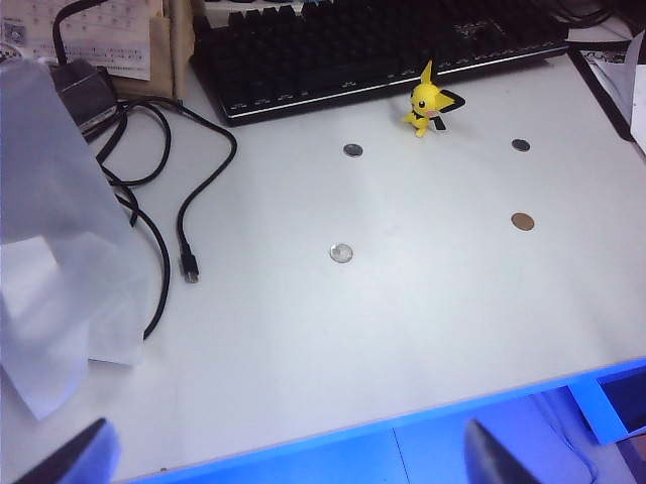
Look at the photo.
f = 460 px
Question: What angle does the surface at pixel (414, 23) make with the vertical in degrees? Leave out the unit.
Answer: 84

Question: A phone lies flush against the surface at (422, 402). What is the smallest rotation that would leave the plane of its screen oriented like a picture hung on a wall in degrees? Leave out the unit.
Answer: 90

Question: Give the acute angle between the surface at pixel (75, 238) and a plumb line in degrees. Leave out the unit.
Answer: 88

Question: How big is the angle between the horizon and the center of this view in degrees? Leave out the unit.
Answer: 53

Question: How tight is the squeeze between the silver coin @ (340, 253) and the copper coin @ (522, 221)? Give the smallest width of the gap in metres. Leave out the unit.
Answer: 0.154

